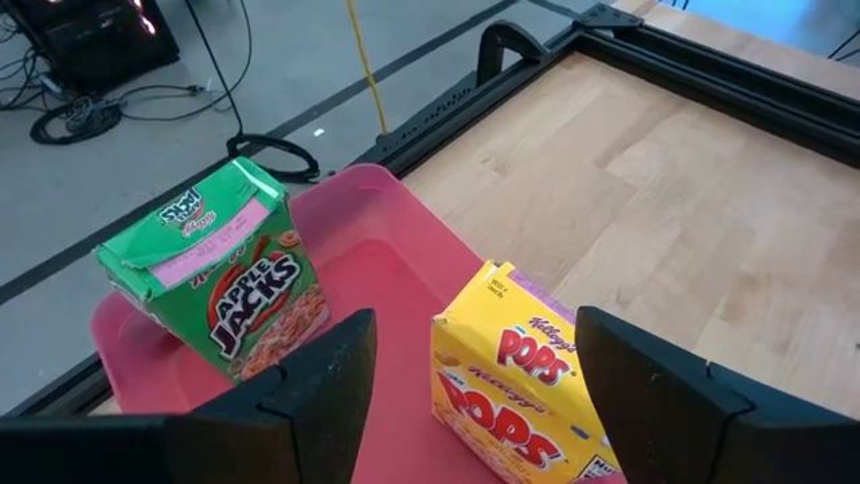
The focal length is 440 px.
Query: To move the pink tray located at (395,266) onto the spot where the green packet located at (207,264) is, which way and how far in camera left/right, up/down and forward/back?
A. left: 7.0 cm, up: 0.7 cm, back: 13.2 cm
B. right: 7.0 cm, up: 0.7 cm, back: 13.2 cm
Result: A.
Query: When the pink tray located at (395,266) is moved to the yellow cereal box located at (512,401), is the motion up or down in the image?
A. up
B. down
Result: B.
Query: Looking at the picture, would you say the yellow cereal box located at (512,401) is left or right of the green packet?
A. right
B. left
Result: A.
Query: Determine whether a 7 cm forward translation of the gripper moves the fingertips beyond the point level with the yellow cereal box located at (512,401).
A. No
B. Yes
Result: B.
